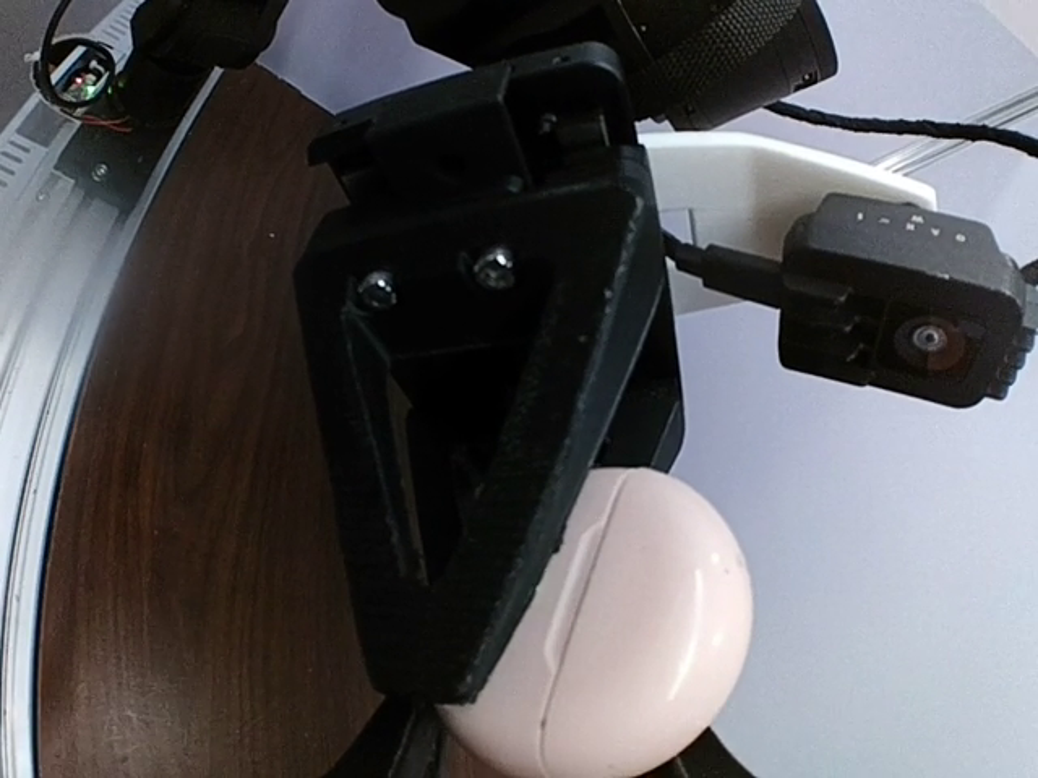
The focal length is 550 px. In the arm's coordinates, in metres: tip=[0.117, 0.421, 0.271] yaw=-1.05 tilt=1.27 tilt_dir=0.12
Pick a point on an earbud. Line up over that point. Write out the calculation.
Earbud: pixel (621, 663)
Going straight down, the gripper lands at: (162, 679)
Error right in the picture: about -0.021 m (measured in the arm's xy plane; from this camera angle, the point appears right of the landing spot)
Error up in the picture: about -0.003 m
Picture right, in the arm's axes = (cos(yaw), sin(yaw)) = (cos(-1.05), sin(-1.05)) = (0.498, -0.867)
Picture up, in the arm's axes = (-sin(yaw), cos(yaw)) = (0.867, 0.498)
Move = error right * picture right + error up * picture up = -0.021 * (0.498, -0.867) + (-0.003) * (0.867, 0.498) = (-0.013, 0.017) m
New position = tip + move = (0.117, 0.421) + (-0.013, 0.017) = (0.104, 0.438) m
Length of the move = sqrt((-0.013)^2 + 0.017^2) = 0.021 m
Lined up already (within 0.02 m)? 0.021 >= 0.02, so no
